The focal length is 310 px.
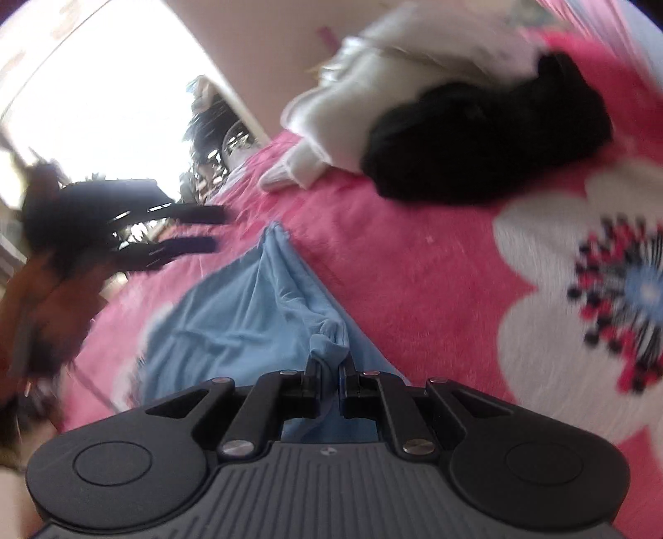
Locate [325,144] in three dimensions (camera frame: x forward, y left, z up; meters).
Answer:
(0.352, 0.005, 0.171)

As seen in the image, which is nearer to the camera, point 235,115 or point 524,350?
point 524,350

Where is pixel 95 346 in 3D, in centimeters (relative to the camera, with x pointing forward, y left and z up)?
(57.0, 55.5, -14.7)

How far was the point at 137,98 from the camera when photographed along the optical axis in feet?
6.134

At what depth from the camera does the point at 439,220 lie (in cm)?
24.5

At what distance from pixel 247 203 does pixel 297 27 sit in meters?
1.403

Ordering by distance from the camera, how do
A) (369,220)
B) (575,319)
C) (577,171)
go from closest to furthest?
(575,319), (577,171), (369,220)

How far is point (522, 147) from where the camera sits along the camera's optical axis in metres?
0.197

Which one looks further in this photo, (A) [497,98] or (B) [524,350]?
(A) [497,98]

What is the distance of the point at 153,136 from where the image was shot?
6.897 feet

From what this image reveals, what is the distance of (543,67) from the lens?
185mm

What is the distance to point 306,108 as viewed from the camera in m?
0.372

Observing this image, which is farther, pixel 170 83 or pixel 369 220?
pixel 170 83

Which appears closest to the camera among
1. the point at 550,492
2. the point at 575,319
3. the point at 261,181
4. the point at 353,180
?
the point at 550,492

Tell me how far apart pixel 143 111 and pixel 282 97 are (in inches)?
57.97

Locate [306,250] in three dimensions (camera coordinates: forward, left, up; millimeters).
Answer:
(321, 25, 35)

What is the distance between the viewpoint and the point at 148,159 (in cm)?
219.7

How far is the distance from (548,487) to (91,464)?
0.090 metres

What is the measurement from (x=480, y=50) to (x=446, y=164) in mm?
178

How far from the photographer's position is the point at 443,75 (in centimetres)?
26.5

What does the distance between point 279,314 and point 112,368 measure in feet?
1.343

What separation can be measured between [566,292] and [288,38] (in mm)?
1750

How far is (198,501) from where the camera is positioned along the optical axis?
1.58 inches
